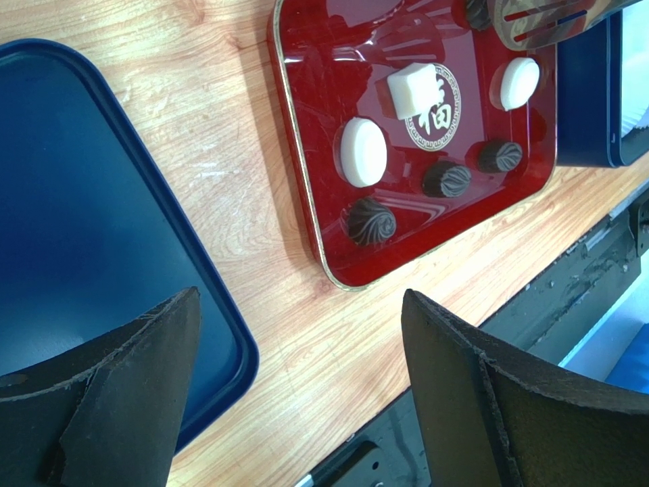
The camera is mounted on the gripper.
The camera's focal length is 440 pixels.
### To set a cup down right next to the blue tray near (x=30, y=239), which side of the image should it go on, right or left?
Left.

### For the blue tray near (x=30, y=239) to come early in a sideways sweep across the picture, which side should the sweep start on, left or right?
Left.

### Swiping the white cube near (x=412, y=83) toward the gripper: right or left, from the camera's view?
Left.

